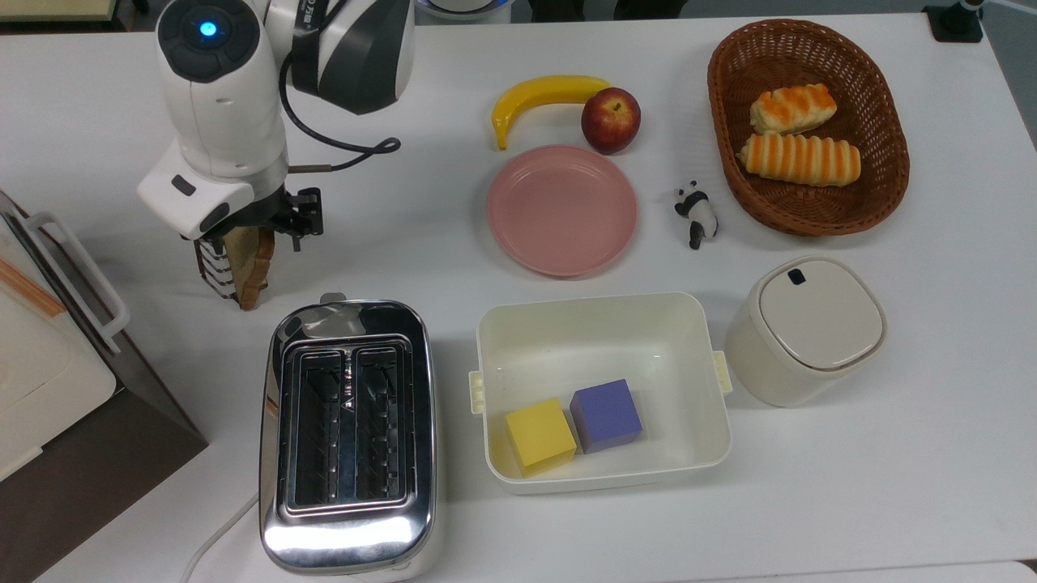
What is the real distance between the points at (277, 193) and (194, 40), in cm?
20.1
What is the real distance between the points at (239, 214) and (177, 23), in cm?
21.3
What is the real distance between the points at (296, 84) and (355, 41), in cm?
7.2
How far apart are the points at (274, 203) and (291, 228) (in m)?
0.08
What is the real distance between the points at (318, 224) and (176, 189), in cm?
18.2
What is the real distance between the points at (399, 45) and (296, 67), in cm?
8.6
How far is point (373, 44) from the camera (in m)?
0.58
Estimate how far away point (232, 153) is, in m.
0.58
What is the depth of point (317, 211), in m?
0.75
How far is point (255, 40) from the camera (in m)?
0.51
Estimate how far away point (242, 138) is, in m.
0.56
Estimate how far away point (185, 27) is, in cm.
50.4
